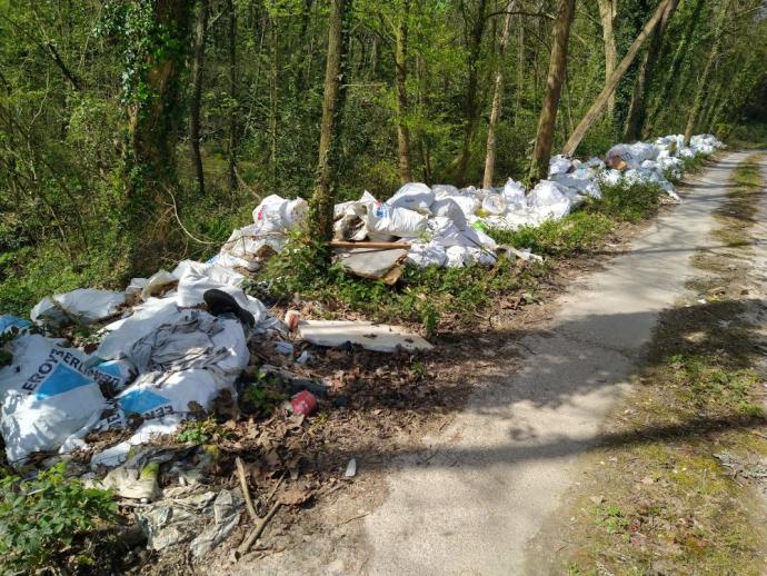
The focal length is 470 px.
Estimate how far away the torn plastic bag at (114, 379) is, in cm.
340.4
